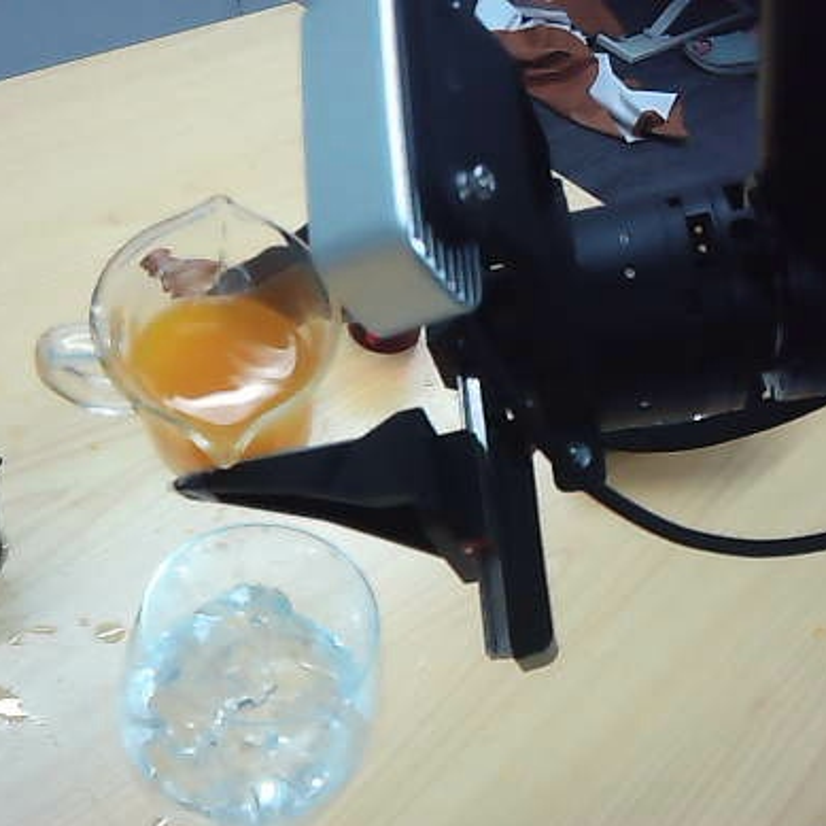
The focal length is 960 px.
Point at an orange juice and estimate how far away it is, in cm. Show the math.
Pixel: (219, 362)
Endpoints: (148, 394), (319, 353)
Span in the image = √((319 − 148)² + (394 − 353)²) = 176 px
True span ≈ 4.3 cm
Depth = focal length × true span / span in the image = 960 × 4.3 / 176 = 23.5 cm
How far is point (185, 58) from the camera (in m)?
0.839
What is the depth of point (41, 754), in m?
0.432
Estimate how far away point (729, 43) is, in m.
2.976
